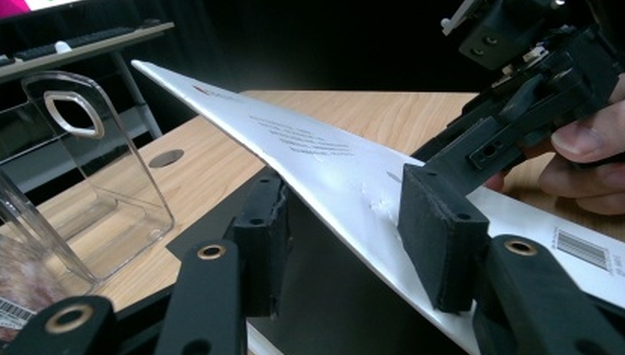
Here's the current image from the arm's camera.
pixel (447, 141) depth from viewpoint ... 227 millimetres
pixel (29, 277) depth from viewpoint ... 245 millimetres
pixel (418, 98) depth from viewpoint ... 452 millimetres
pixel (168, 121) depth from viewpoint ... 2185 millimetres
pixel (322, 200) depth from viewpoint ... 95 millimetres
